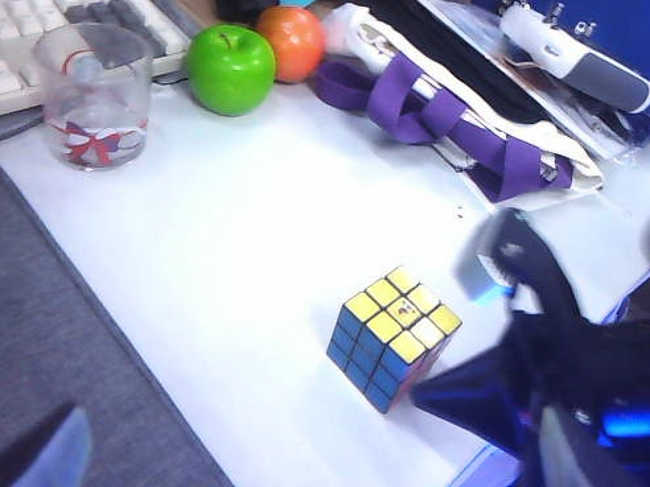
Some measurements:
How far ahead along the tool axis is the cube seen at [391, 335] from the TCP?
Roughly 203 mm ahead of the tips.

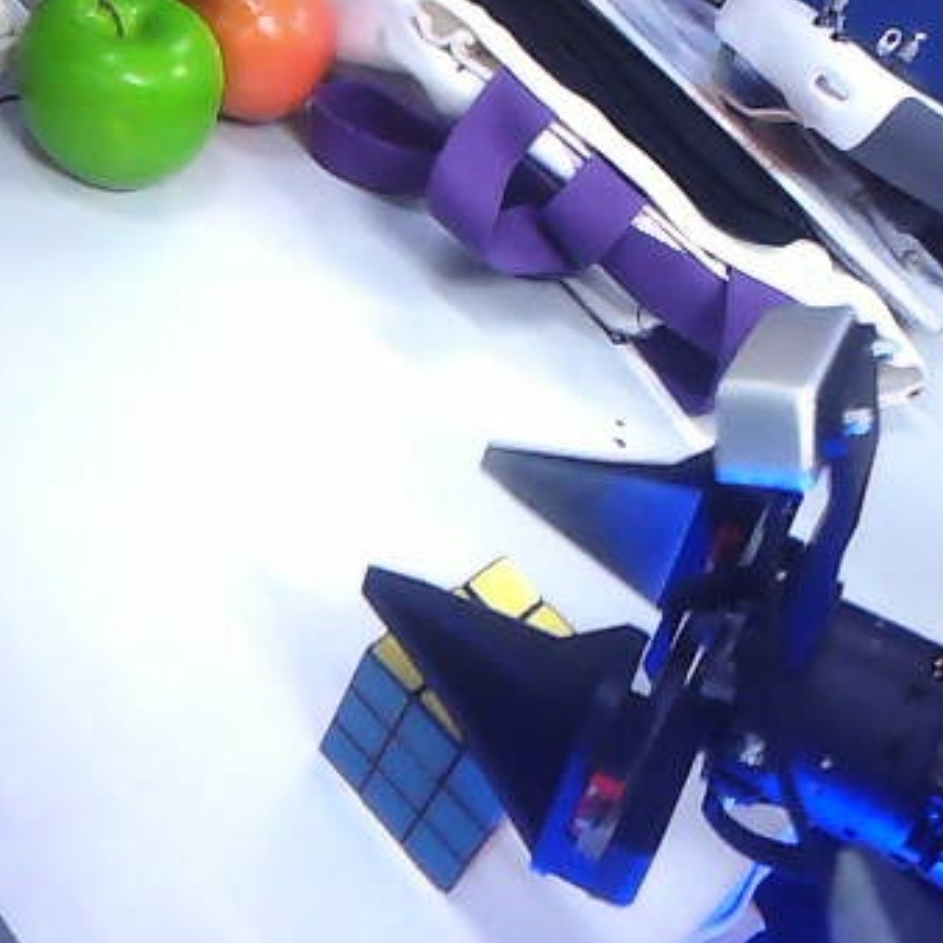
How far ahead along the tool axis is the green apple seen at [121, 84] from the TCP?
Roughly 404 mm ahead of the tips.

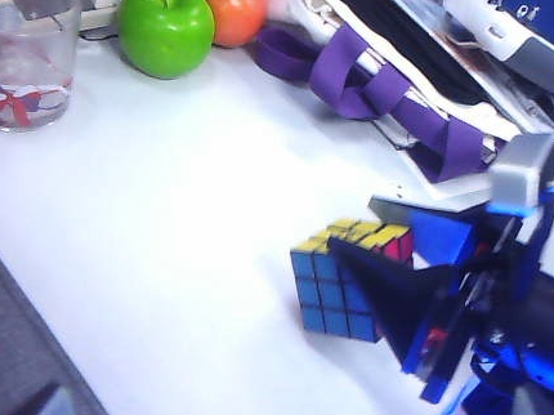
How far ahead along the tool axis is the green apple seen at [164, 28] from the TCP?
Roughly 401 mm ahead of the tips.

